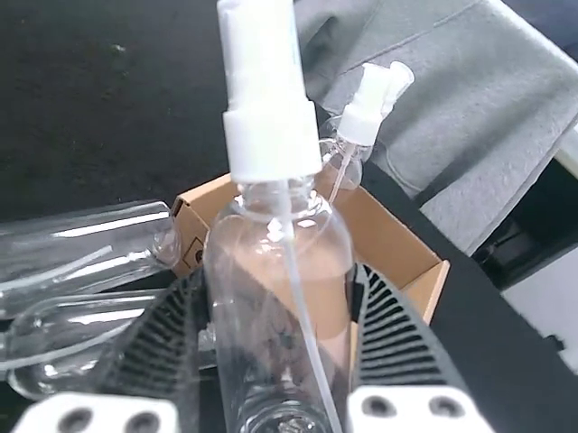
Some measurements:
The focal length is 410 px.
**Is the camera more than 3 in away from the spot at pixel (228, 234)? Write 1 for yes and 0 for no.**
1

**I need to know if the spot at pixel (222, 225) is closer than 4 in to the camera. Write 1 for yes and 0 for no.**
0

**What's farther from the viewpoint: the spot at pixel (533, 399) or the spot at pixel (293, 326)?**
the spot at pixel (533, 399)

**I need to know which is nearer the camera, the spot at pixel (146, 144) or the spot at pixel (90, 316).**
the spot at pixel (90, 316)

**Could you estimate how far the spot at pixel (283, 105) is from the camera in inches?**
4.3 in

